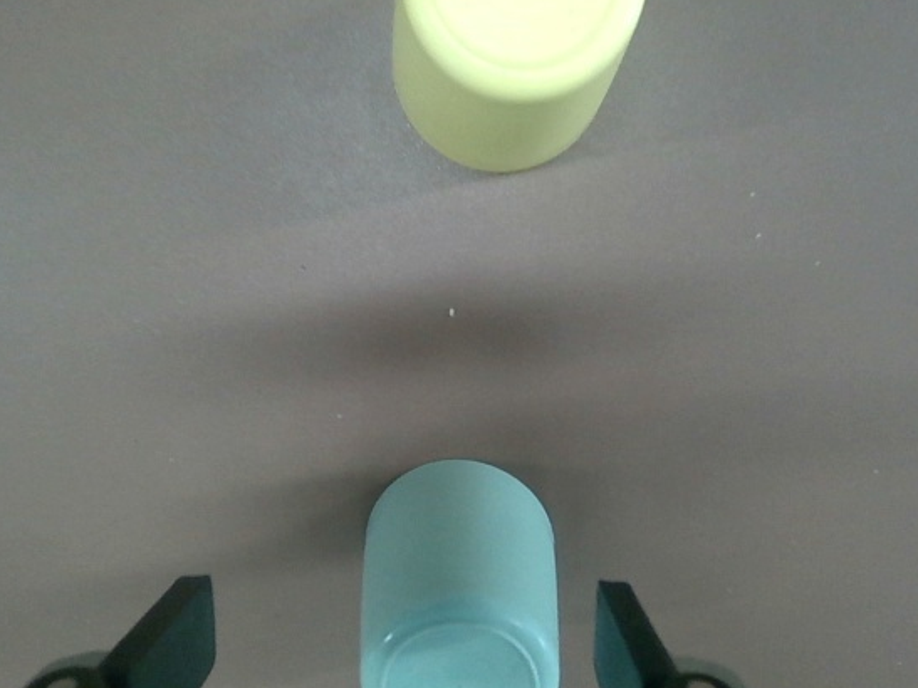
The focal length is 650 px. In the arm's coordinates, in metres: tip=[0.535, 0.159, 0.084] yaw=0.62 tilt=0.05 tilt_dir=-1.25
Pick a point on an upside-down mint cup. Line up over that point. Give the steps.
Upside-down mint cup: pixel (457, 611)
Going straight down, the gripper lands at: (422, 509)
Gap right in the picture ~ 0.011 m
Gap up in the picture ~ -0.012 m
Picture right, in the arm's axes = (cos(yaw), sin(yaw)) = (cos(0.62), sin(0.62)) = (0.814, 0.581)
Picture up, in the arm's axes = (-sin(yaw), cos(yaw)) = (-0.581, 0.814)
Move = gap right * picture right + gap up * picture up = 0.011 * (0.814, 0.581) + (-0.012) * (-0.581, 0.814) = (0.016, -0.003) m
Goal = tip + move = (0.535, 0.159) + (0.016, -0.003) = (0.551, 0.156) m
Distance to move = sqrt(0.016**2 + (-0.003)**2) = 0.016 m
Lined up before the move (within 0.02 m)? 0.016 < 0.02, so yes
